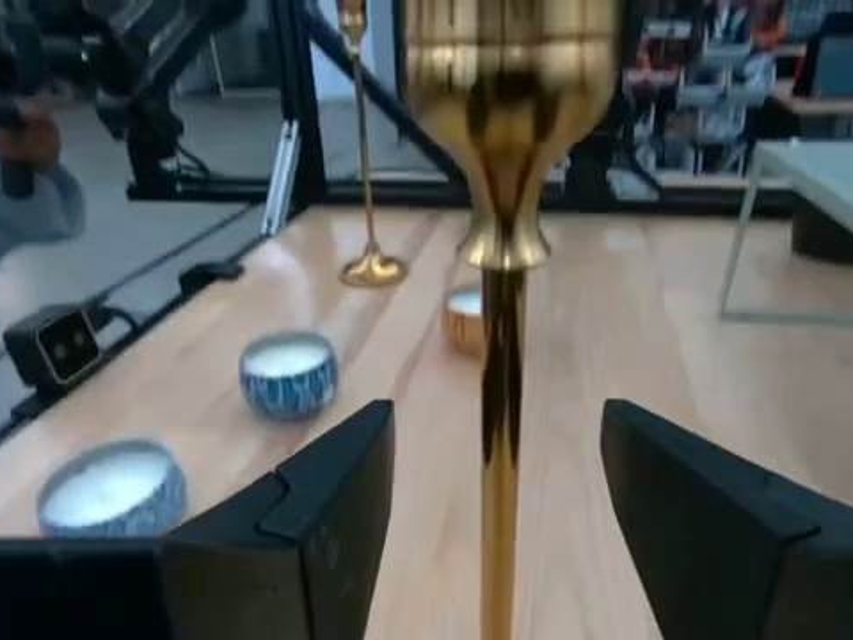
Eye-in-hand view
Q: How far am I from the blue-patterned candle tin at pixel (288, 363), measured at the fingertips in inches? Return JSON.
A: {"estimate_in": 10.9}
